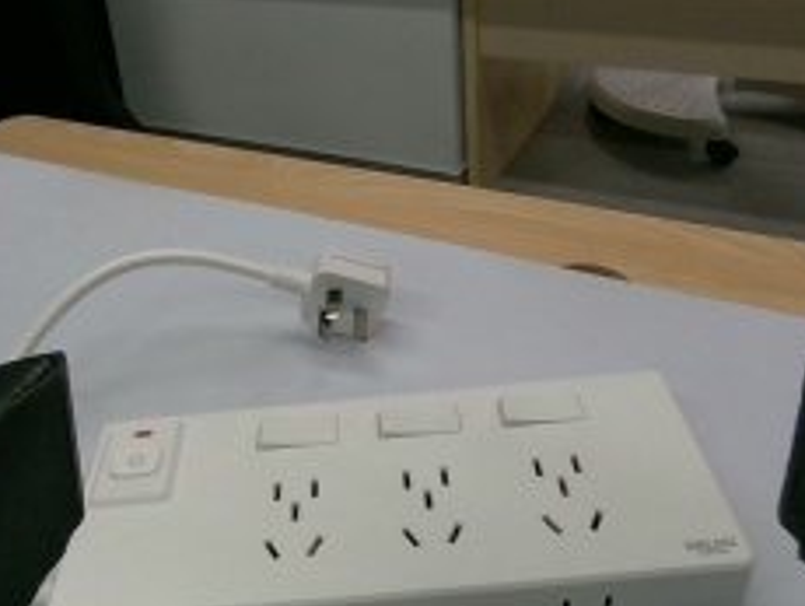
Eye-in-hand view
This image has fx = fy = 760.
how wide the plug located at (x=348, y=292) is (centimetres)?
3.6 centimetres
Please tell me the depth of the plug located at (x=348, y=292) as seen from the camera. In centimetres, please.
33.8 centimetres
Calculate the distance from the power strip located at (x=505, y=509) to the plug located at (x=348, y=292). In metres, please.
0.131 metres
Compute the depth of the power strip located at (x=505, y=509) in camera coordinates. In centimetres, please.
24.2 centimetres
